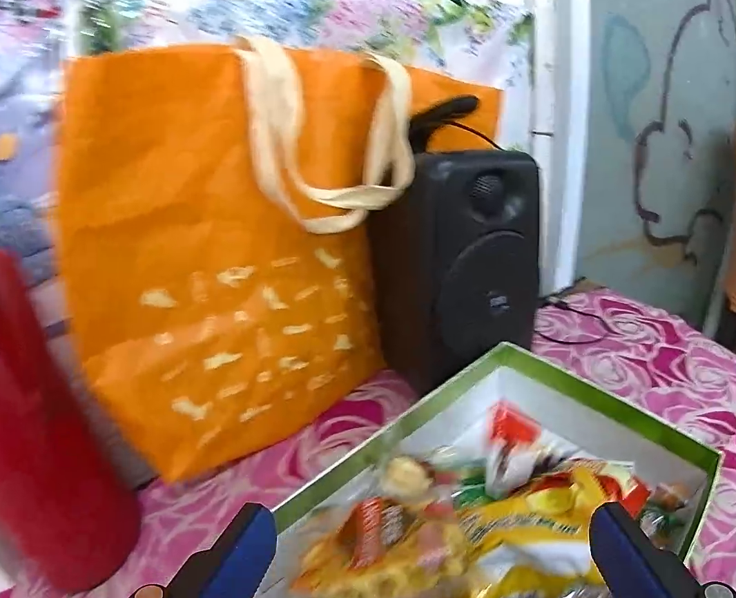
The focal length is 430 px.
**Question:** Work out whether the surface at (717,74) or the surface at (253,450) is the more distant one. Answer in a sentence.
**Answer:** It would be the surface at (717,74).

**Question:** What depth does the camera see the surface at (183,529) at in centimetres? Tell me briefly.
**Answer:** 28.9 centimetres, roughly.

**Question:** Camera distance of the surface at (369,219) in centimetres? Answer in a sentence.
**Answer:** It's roughly 38.0 centimetres from the lens.

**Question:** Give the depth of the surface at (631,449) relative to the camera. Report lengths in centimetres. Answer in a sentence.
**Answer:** The depth is 27.1 centimetres.

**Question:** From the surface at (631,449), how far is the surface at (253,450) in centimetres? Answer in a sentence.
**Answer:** That's roughly 31.6 centimetres.

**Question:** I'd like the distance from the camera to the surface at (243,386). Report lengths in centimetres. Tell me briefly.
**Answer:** Roughly 32.3 centimetres from the viewpoint.

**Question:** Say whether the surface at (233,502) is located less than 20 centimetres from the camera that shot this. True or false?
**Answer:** false

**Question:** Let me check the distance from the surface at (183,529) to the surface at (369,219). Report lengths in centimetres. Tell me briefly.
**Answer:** 31.0 centimetres

